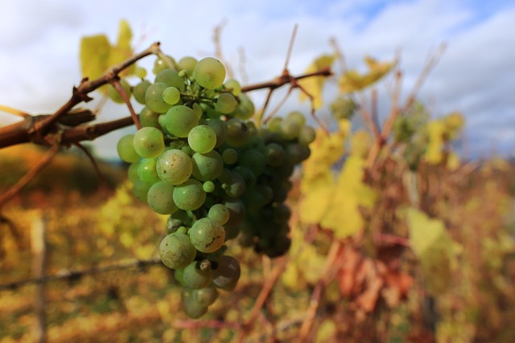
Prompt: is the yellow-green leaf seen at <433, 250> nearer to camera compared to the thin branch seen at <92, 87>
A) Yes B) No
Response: B

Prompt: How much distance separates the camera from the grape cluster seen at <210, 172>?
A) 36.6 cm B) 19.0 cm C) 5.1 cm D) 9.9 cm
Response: B

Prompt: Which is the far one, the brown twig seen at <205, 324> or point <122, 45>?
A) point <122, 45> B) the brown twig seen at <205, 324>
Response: B

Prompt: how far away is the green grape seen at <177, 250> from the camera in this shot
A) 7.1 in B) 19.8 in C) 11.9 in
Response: A

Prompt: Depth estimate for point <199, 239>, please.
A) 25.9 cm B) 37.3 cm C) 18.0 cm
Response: C

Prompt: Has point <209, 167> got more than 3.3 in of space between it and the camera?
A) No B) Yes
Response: B

